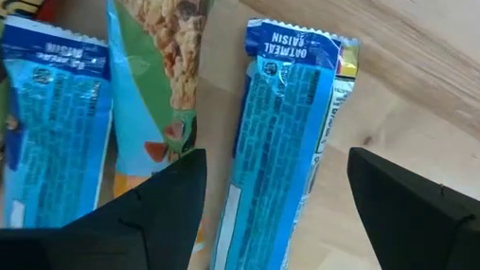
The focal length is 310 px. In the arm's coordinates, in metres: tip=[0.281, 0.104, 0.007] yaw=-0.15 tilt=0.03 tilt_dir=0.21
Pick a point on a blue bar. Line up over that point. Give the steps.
Blue bar: pixel (280, 123)
Going straight down, the gripper lands at: (285, 163)
Error right in the picture ~ -0.002 m
Error up in the picture ~ 0.016 m
Picture right, in the arm's axes = (cos(yaw), sin(yaw)) = (cos(-0.15), sin(-0.15)) = (0.989, -0.149)
Picture up, in the arm's axes = (-sin(yaw), cos(yaw)) = (0.149, 0.989)
Move = error right * picture right + error up * picture up = -0.002 * (0.989, -0.149) + 0.016 * (0.149, 0.989) = (0.000, 0.016) m
New position = tip + move = (0.281, 0.104) + (0.000, 0.016) = (0.281, 0.120) m
Distance to move = sqrt(0.000**2 + 0.016**2) = 0.016 m
Lined up before moving (within 0.02 m)? 0.016 < 0.02, so yes
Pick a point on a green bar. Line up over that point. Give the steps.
Green bar: pixel (148, 47)
Going straight down, the gripper lands at: (285, 163)
Error right in the picture ~ -0.041 m
Error up in the picture ~ 0.041 m
Picture right, in the arm's axes = (cos(yaw), sin(yaw)) = (cos(-0.15), sin(-0.15)) = (0.989, -0.149)
Picture up, in the arm's axes = (-sin(yaw), cos(yaw)) = (0.149, 0.989)
Move = error right * picture right + error up * picture up = -0.041 * (0.989, -0.149) + 0.041 * (0.149, 0.989) = (-0.034, 0.047) m
New position = tip + move = (0.281, 0.104) + (-0.034, 0.047) = (0.247, 0.151) m
Distance to move = sqrt((-0.034)**2 + 0.047**2) = 0.058 m
Lined up before moving (within 0.02 m)? 0.058 >= 0.02, so no
